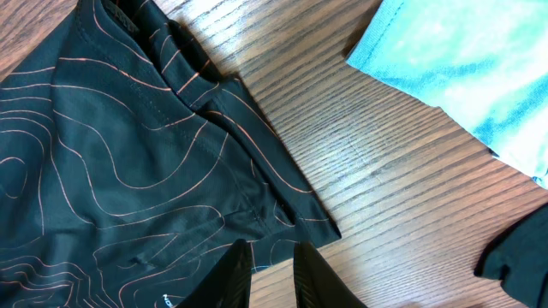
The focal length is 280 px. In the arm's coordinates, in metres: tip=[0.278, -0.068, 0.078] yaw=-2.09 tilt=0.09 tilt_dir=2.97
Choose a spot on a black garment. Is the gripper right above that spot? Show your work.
Black garment: pixel (151, 174)
Spot straight below the gripper: (267, 141)
Error right in the image ≈ -0.074 m
Error up in the image ≈ -0.023 m
Image right, in the arm's axes = (cos(yaw), sin(yaw)) = (cos(-2.09), sin(-2.09)) = (-0.496, -0.868)
Image up, in the arm's axes = (-sin(yaw), cos(yaw)) = (0.868, -0.496)
Move = error right × image right + error up × image up = -0.074 × (-0.496, -0.868) + (-0.023) × (0.868, -0.496) = (0.017, 0.076) m
Target = tip + move = (0.278, -0.068) + (0.017, 0.076) = (0.295, 0.008) m
Distance to move = √(0.017² + 0.076²) = 0.078 m
Lined up (within 0.02 m)? 0.078 ≥ 0.02, so no
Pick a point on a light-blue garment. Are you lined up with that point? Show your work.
Light-blue garment: pixel (455, 50)
Spot straight below the gripper: (267, 141)
Error right in the image ≈ 0.096 m
Error up in the image ≈ 0.053 m
Image right, in the arm's axes = (cos(yaw), sin(yaw)) = (cos(-2.09), sin(-2.09)) = (-0.496, -0.868)
Image up, in the arm's axes = (-sin(yaw), cos(yaw)) = (0.868, -0.496)
Move = error right × image right + error up × image up = 0.096 × (-0.496, -0.868) + 0.053 × (0.868, -0.496) = (-0.002, -0.110) m
Target = tip + move = (0.278, -0.068) + (-0.002, -0.110) = (0.276, -0.178) m
Distance to move = √((-0.002)² + (-0.110)²) = 0.110 m
Lined up (within 0.02 m)? 0.110 ≥ 0.02, so no
